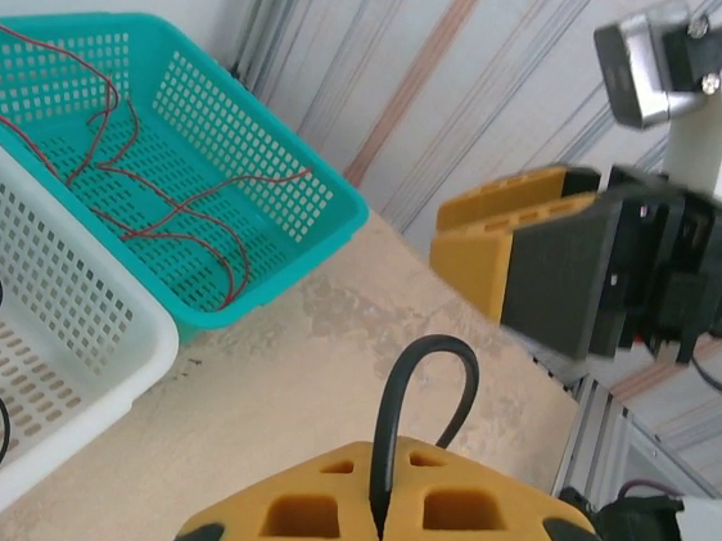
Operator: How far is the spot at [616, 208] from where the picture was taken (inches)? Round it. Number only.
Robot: 6
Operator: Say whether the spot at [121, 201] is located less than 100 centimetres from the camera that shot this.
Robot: yep
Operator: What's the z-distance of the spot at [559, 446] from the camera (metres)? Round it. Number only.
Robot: 0.62
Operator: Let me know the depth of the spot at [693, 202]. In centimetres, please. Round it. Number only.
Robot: 17
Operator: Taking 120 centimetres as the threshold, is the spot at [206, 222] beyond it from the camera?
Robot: nope
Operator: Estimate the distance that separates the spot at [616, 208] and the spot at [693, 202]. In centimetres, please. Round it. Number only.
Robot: 4
